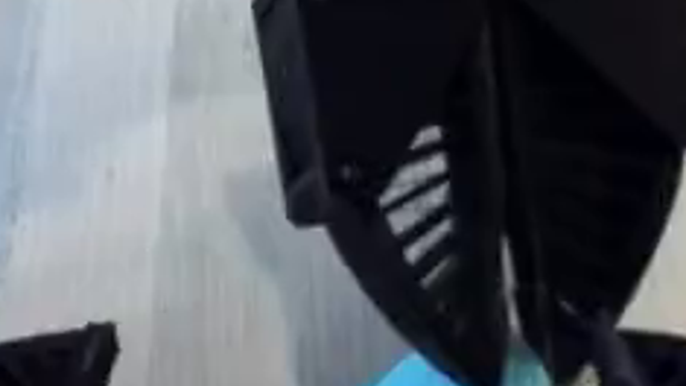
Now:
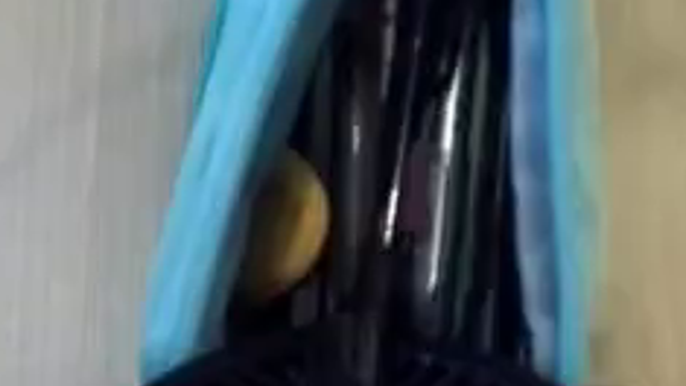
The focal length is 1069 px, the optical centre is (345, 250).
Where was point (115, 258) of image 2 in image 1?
out of view
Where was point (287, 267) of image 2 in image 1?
out of view
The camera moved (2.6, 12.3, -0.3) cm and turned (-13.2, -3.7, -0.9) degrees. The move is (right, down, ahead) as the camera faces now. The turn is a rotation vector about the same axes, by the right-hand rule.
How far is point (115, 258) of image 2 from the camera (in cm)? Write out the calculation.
In image 1: out of view, so can't triangulate
Depth ≈ 28.1 cm
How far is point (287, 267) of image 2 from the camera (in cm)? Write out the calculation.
In image 1: out of view, so can't triangulate
Depth ≈ 21.1 cm
